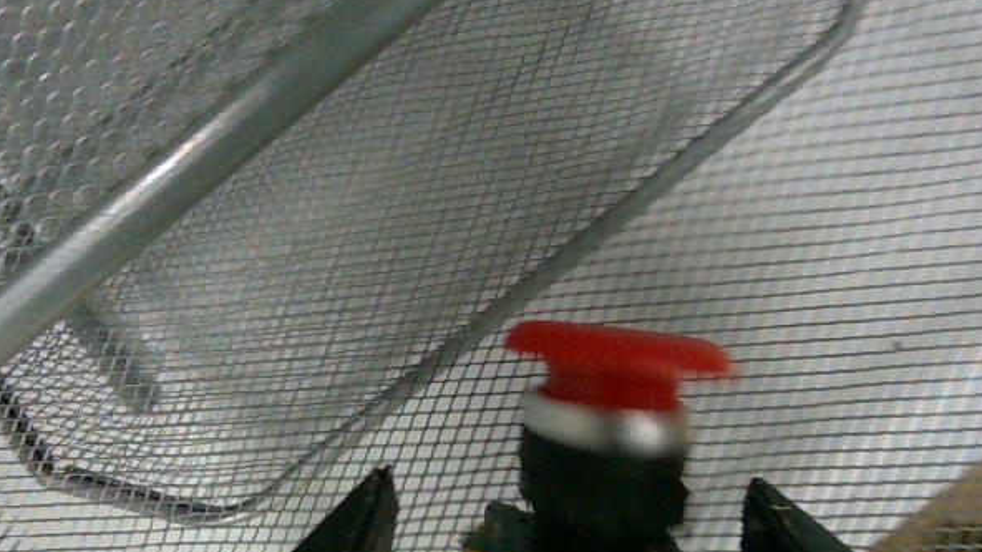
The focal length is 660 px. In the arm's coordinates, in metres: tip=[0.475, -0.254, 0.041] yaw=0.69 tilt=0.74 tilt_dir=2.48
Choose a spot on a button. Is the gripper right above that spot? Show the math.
Button: pixel (601, 476)
Where the gripper would land: (556, 473)
Offset right in the picture ≈ 0.007 m
Offset up in the picture ≈ -0.001 m
Picture right, in the arm's axes = (cos(yaw), sin(yaw)) = (cos(0.69), sin(0.69)) = (0.771, 0.637)
Picture up, in the arm's axes = (-sin(yaw), cos(yaw)) = (-0.637, 0.771)
Move = offset right × picture right + offset up × picture up = 0.007 × (0.771, 0.637) + (-0.001) × (-0.637, 0.771) = (0.006, 0.004) m
Target = tip + move = (0.475, -0.254) + (0.006, 0.004) = (0.481, -0.250) m
Length of the move = √(0.006² + 0.004²) = 0.007 m
Lined up (within 0.02 m)? 0.007 < 0.02, so yes
